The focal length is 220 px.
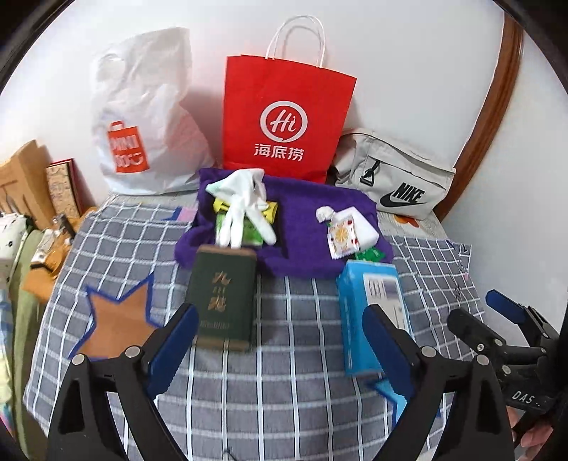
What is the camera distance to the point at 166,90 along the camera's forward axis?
232mm

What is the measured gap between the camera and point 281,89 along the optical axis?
0.997ft

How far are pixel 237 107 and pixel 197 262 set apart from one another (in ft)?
0.916

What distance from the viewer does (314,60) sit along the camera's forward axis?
1.115 ft

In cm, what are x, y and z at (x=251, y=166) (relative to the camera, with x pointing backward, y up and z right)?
(-42.6, 16.5, -6.0)

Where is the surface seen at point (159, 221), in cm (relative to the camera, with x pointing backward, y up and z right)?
(-35.3, 4.6, -22.1)

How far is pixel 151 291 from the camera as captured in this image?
27.1 centimetres

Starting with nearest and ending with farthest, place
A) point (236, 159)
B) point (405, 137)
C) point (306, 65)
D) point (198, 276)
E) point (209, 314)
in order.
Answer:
1. point (209, 314)
2. point (198, 276)
3. point (306, 65)
4. point (236, 159)
5. point (405, 137)

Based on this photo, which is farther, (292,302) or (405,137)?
(405,137)

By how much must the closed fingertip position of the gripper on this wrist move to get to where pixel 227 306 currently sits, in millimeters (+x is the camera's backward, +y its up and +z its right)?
(-91, -29, -56)

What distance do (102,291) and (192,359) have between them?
0.179m

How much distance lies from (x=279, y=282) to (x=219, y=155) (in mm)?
328

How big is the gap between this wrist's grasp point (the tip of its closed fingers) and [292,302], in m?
0.181

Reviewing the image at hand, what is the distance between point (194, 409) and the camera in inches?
7.30

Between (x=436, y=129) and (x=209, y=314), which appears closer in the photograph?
(x=209, y=314)

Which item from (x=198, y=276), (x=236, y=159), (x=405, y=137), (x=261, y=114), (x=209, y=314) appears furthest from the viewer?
(x=405, y=137)

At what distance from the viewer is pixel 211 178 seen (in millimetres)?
397

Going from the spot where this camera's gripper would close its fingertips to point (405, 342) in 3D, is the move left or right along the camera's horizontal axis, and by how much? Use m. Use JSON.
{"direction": "right", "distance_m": 0.052}

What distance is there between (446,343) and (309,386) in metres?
0.274

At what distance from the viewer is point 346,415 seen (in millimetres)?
206

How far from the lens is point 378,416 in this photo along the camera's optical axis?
20.5 cm

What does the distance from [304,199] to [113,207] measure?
1.331 feet

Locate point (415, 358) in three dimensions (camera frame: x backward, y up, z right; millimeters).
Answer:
(-63, -43, 51)

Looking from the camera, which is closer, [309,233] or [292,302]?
[292,302]

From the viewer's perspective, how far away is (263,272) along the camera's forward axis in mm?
318

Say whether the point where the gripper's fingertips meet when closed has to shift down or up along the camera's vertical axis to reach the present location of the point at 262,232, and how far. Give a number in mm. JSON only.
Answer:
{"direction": "up", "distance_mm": 56}

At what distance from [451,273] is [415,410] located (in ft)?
1.720
